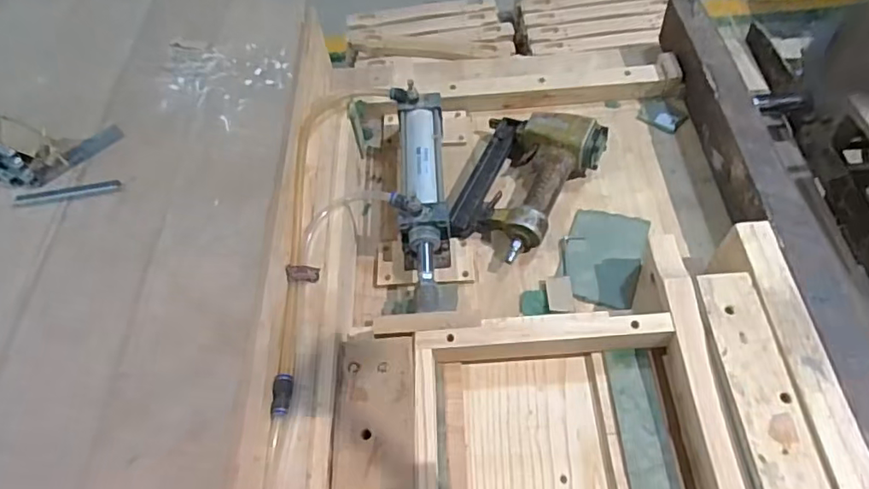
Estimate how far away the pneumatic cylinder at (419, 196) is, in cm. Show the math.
Edges: (410, 80), (429, 311)
Real span ~ 29.4 cm
Span in pixels = sqrt((429 - 410)**2 + (311 - 80)**2) = 232 px
Focal length ~ 560 px
Distance from the camera = focal length * real span / span in pixels = 560 * 29.4 / 232 = 71.0 cm
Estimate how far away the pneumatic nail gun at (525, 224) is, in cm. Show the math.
Edges: (574, 114), (508, 263)
Real span ~ 21.3 cm
Span in pixels = sqrt((574 - 508)**2 + (263 - 114)**2) = 163 px
Distance from the camera = focal length * real span / span in pixels = 560 * 21.3 / 163 = 73.2 cm
